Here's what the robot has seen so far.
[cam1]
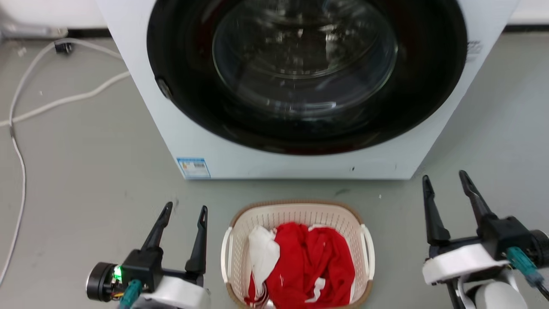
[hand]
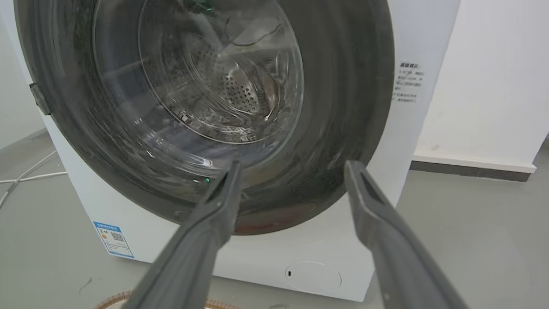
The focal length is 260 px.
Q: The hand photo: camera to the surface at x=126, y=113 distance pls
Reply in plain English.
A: From where the picture was taken, the surface at x=126, y=113 is about 44 cm away.
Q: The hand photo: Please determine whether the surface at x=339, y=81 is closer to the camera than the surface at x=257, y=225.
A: Yes
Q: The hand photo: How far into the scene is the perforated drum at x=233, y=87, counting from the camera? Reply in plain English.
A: The camera sees the perforated drum at x=233, y=87 at a depth of 41 cm.
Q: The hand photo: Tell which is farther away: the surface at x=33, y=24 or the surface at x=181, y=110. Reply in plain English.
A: Of the surface at x=33, y=24 and the surface at x=181, y=110, the one sitting further away is the surface at x=181, y=110.
